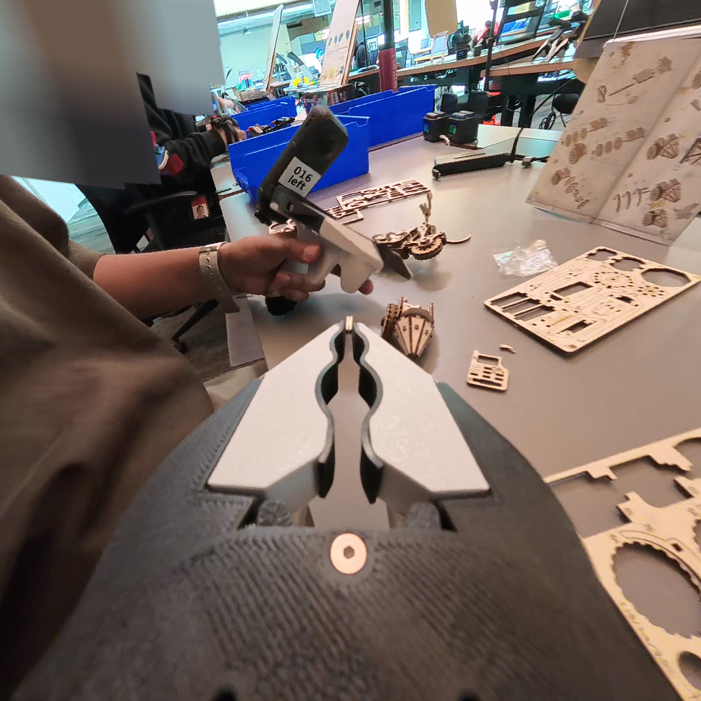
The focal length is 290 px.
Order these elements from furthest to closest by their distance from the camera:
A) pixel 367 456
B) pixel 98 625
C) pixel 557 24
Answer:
1. pixel 557 24
2. pixel 367 456
3. pixel 98 625

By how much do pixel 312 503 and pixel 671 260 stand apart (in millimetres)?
405

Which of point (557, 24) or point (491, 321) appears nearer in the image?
point (491, 321)

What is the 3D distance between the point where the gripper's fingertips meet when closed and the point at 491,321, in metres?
0.184

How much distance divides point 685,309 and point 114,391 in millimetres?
462

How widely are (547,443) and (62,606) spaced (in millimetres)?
288

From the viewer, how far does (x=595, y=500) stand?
164mm

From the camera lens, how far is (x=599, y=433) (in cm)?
18.8

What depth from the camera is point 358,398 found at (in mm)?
243

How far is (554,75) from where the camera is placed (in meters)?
1.674

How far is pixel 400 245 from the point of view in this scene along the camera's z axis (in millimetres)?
355

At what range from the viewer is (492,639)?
0.041 metres

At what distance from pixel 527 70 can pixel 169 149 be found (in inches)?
74.99

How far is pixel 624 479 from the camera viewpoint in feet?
0.552

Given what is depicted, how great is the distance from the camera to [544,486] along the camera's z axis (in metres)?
0.065

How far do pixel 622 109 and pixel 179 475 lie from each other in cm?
51.9

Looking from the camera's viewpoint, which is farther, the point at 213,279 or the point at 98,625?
the point at 213,279

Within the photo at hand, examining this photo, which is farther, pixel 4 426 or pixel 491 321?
pixel 491 321

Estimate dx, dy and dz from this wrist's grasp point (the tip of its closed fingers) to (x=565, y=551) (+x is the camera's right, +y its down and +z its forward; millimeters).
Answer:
(39, 51, -99)

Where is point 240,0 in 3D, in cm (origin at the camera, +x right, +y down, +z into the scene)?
(-156.3, -497.4, 417.6)

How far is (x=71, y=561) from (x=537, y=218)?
55.5 cm

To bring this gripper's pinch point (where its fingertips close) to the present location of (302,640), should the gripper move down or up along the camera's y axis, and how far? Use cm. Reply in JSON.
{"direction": "down", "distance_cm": 5.5}

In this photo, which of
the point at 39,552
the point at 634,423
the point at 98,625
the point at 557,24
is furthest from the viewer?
the point at 557,24

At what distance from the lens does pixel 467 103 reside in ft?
2.404

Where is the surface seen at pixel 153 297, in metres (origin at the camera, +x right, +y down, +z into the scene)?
(-0.224, -0.060, 0.334)

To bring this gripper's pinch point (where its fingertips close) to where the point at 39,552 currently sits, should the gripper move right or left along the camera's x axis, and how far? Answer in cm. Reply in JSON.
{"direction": "left", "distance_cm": 15.6}

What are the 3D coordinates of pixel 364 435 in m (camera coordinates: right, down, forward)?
(0.004, 0.022, 0.075)
